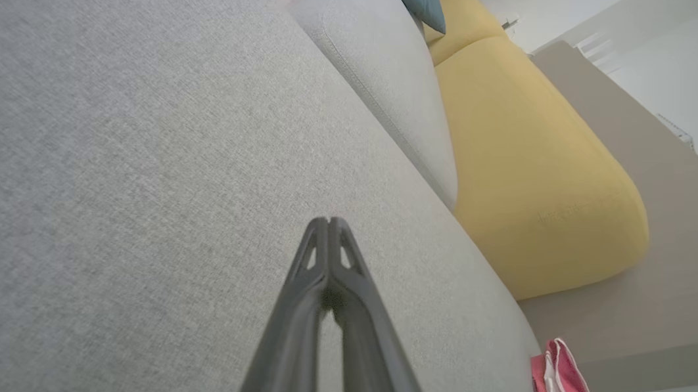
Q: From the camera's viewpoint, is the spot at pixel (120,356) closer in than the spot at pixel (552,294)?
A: yes
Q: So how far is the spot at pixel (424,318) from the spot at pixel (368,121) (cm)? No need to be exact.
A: Measured point to point, the spot at pixel (424,318) and the spot at pixel (368,121) are 24 centimetres apart.
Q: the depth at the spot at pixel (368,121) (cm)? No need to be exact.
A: The scene depth at the spot at pixel (368,121) is 42 centimetres.
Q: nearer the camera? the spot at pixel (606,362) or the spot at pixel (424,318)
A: In the comparison between the spot at pixel (606,362) and the spot at pixel (424,318), the closer to the camera is the spot at pixel (424,318).
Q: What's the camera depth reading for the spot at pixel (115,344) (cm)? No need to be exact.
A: The photo places the spot at pixel (115,344) at a depth of 12 centimetres.
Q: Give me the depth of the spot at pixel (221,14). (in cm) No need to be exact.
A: The spot at pixel (221,14) is at a depth of 25 centimetres.
